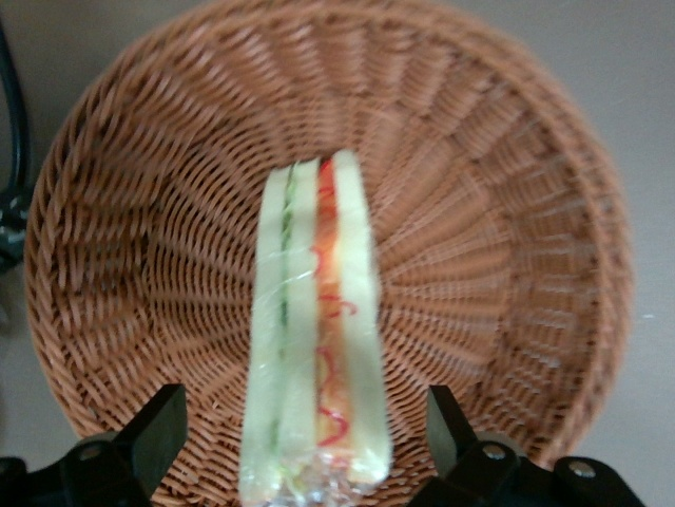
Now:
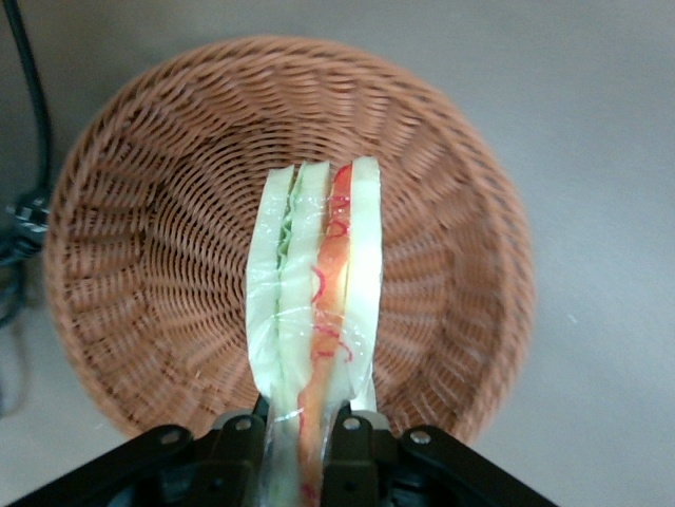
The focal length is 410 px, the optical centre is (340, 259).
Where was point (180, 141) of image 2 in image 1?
[191, 123]
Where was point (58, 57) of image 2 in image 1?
[32, 28]
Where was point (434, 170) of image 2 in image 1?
[501, 145]
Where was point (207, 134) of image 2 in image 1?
[222, 115]
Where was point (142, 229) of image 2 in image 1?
[144, 234]
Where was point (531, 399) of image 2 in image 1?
hidden
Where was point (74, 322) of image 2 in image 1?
[63, 350]
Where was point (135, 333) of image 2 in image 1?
[138, 359]
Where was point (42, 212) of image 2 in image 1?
[19, 217]
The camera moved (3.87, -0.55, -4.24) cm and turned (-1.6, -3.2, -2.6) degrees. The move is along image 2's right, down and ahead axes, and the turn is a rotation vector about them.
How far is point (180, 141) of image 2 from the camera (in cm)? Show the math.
Match in image 1: (191, 123)
Lens distortion: small
Without the rotation = (191, 123) rotated by (1.6, 3.2, 2.6) degrees = (222, 107)
Shift in x = 222 − 180 = 42 px
Pixels from centre = 222 − 340 = -118 px
Depth = (focal length × move right − pixels from centre × move ahead) / shift = (410 × 3.87 − (-118) × (-4.24)) / 42 = (1586.7 − 500.32) / 42 = 1086.38 / 42 = 25.9 cm
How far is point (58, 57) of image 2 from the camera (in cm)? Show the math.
Match in image 1: (32, 28)
Lens distortion: small
Without the rotation = (32, 28) rotated by (1.6, 3.2, 2.6) degrees = (72, 9)
Shift in y = 9 − 57 = -48 px
Pixels from centre = 9 − 259 = -250 px
Depth = (focal length × move down − pixels from centre × move ahead) / shift = (410 × (-0.55) − (-250) × (-4.24)) / (-48) = (-225.5 − 1060) / (-48) = -1285.5 / (-48) = 26.8 cm
